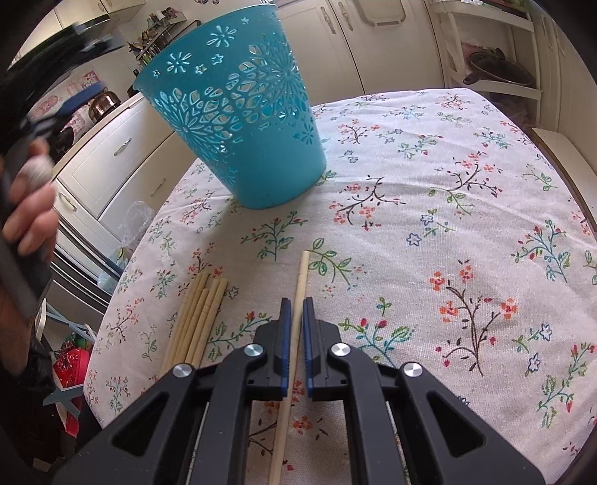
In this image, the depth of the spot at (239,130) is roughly 139 millimeters.
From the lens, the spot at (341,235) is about 153 millimeters away.
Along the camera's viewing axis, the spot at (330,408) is 91 millimeters out.
